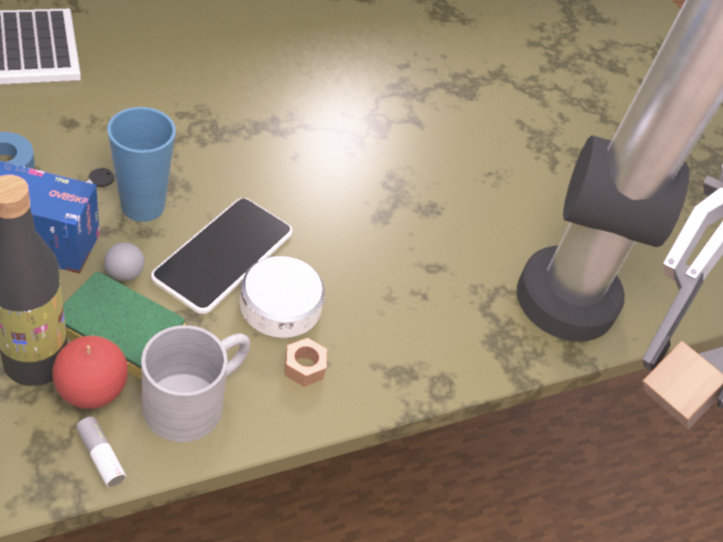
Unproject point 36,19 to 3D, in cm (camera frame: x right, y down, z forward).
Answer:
(-41.0, -31.7, 118.6)

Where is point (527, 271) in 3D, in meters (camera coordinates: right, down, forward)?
(0.179, 0.001, 1.024)

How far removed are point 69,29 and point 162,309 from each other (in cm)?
46.5

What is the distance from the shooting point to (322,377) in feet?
3.051

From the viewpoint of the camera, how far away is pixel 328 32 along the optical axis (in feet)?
4.249

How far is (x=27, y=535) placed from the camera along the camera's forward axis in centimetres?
79.9

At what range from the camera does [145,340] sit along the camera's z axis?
899mm

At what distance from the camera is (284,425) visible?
89.3 cm

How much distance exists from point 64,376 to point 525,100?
2.384 feet

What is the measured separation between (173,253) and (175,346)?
16.5 centimetres

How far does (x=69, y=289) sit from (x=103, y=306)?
5.9cm

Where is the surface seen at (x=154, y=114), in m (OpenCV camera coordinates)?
(-0.215, -0.162, 0.976)

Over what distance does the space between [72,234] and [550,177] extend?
0.585 metres

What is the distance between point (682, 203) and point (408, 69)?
1.657 ft

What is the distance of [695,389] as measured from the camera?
0.566 metres

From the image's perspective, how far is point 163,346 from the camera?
857mm

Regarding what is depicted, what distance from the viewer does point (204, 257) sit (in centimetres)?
99.6

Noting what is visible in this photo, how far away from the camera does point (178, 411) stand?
0.823 m
